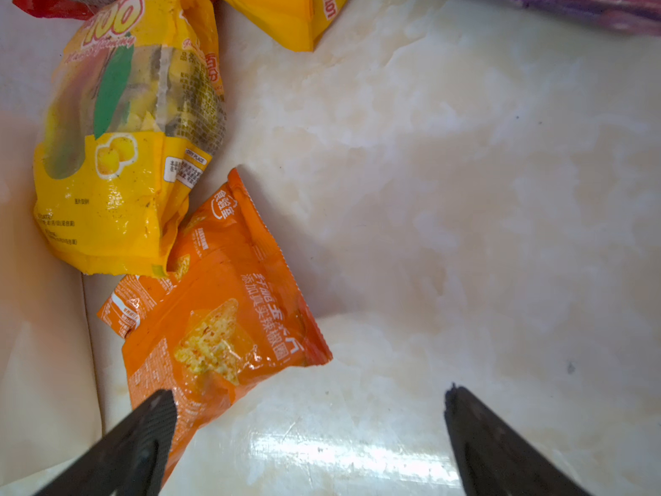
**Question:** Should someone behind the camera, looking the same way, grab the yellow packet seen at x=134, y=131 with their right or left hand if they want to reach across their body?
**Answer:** Right.

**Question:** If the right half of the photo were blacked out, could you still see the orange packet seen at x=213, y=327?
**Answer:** Yes.

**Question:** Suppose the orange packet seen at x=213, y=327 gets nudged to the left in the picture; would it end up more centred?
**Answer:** No.

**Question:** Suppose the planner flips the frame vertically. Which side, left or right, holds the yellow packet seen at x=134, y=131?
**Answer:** Left.

